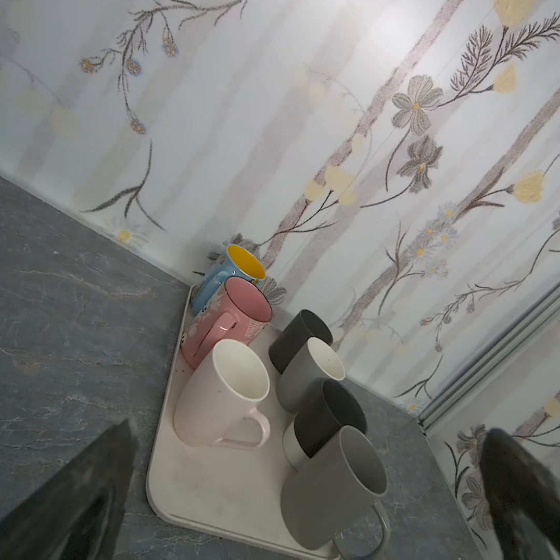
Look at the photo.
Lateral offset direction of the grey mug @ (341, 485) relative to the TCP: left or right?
Right, I think.

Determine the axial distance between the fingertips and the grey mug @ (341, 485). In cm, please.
Estimated 17.5 centimetres.

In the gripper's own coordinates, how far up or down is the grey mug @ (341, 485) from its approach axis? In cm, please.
The gripper should go 31.4 centimetres down.

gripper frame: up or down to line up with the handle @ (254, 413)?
Go down.

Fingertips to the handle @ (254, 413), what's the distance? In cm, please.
Distance is 33.1 centimetres.

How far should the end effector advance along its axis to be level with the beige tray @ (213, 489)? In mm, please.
The beige tray @ (213, 489): 173 millimetres.

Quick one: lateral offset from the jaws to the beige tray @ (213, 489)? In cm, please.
10.2 centimetres to the left.

